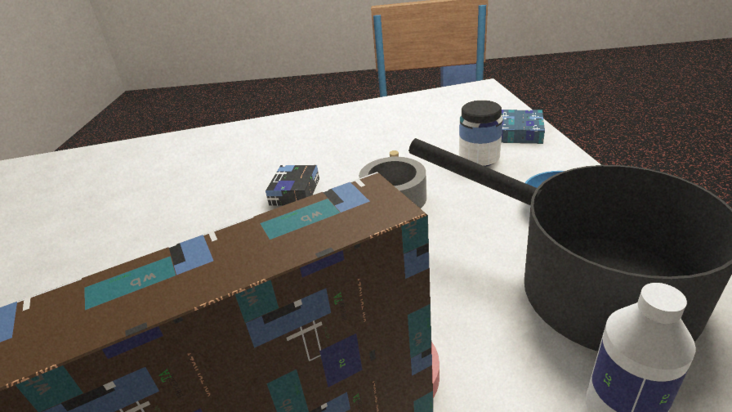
Prompt: Do you think the box at (292, 184) or the bottle at (642, 355) is closer to the camera?
[1] the bottle [2] the box
Response: [1] the bottle

Prompt: Going by depth from the camera, is the jar at (480, 132) the nearer one relative to the pot at (611, 235)?
[1] No [2] Yes
Response: [1] No

Prompt: Distance of the bottle at (642, 355) relative to the box at (292, 184)?
[1] 0.554m [2] 0.257m
Response: [1] 0.554m

Prompt: Tell me how far into the scene the surface at (706, 349) sits, measured from the camera.
[1] 1.027m [2] 0.488m
Response: [2] 0.488m

Prompt: Depth ordering question: the surface at (361, 376) in front of the surface at (404, 173) relative to the camera?
[1] Yes [2] No
Response: [1] Yes

Prompt: In this picture, how far from the camera is the surface at (537, 256)?
[1] 0.249m [2] 0.512m
Response: [2] 0.512m

